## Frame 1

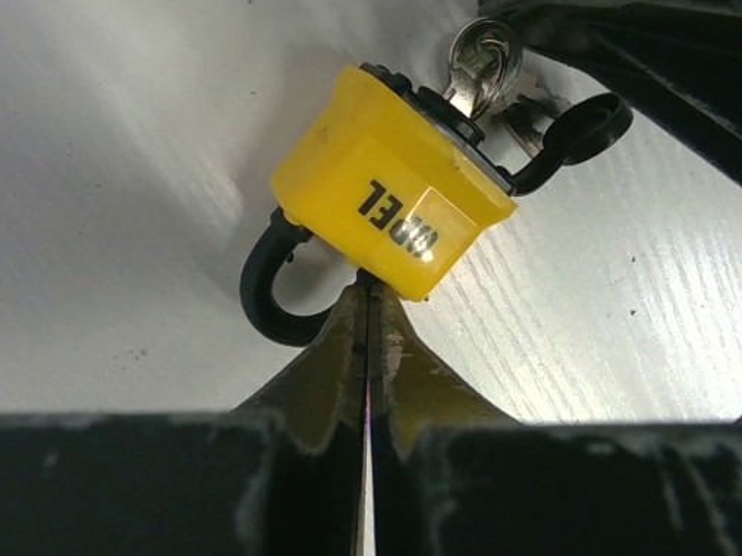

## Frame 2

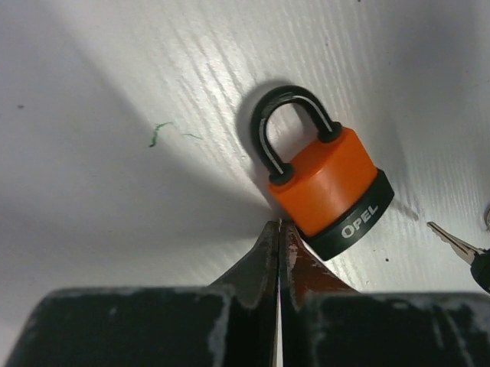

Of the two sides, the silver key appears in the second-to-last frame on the right.
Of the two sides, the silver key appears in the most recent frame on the right.
